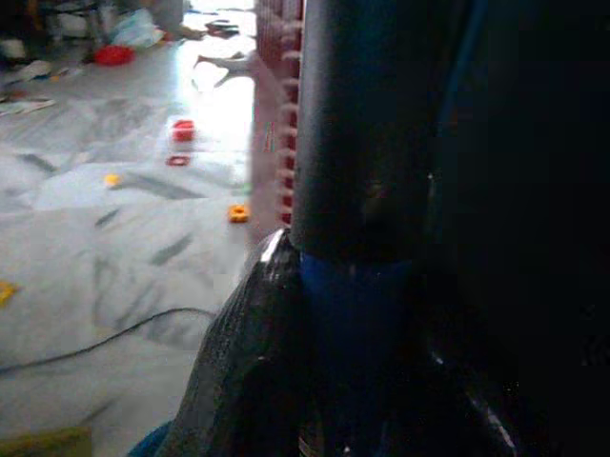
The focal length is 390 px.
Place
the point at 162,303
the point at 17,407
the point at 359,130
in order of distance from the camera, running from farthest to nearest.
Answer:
the point at 162,303 → the point at 17,407 → the point at 359,130

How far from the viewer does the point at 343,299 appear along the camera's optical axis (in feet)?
0.210

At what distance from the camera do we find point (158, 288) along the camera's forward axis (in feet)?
3.493

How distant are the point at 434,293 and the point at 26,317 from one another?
3.782 ft

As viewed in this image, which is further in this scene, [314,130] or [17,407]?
[17,407]

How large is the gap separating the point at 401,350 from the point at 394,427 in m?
0.014

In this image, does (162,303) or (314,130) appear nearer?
(314,130)

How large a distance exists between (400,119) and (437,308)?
31mm

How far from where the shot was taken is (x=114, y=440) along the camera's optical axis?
0.796 metres

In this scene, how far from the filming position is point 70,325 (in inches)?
37.45

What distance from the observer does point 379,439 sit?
7.2 cm

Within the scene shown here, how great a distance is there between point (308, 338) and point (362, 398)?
0.64 inches

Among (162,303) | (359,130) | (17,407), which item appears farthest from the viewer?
(162,303)

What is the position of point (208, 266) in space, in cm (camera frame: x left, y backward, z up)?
(28.2, -114.2, -11.7)

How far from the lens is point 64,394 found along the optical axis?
841 mm

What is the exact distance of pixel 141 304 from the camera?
1.017 meters

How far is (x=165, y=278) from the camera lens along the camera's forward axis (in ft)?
3.581

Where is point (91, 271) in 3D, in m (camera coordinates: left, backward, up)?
(0.594, -1.084, -0.126)

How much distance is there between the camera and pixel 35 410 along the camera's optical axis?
81.9cm

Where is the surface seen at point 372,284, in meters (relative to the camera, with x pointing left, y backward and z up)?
(-0.011, -0.063, -0.009)

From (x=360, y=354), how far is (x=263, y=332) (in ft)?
0.061

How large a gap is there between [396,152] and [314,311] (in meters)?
0.029

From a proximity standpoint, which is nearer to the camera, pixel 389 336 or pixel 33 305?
pixel 389 336
